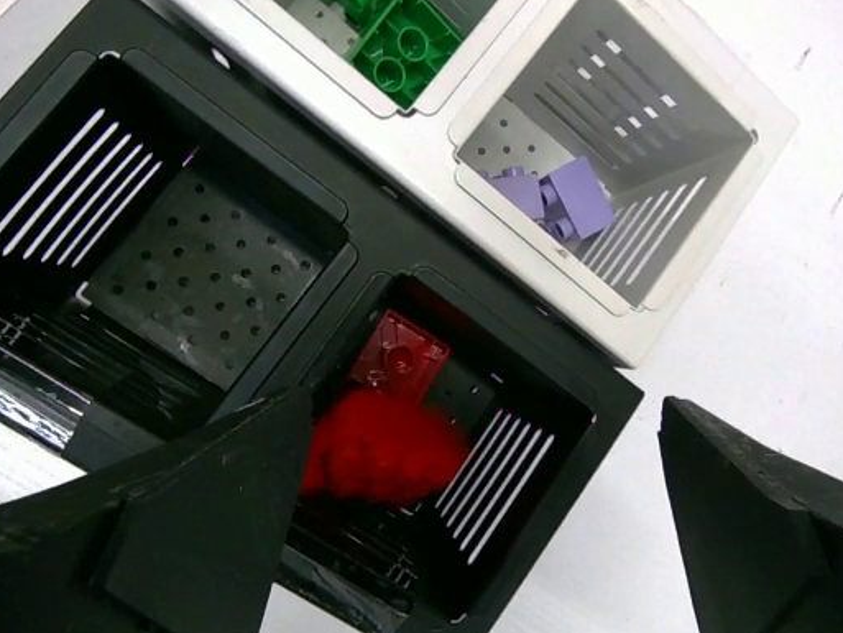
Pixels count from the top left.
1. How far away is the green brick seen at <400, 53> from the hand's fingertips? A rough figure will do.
17 cm away.
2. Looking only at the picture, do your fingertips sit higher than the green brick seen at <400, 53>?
No.
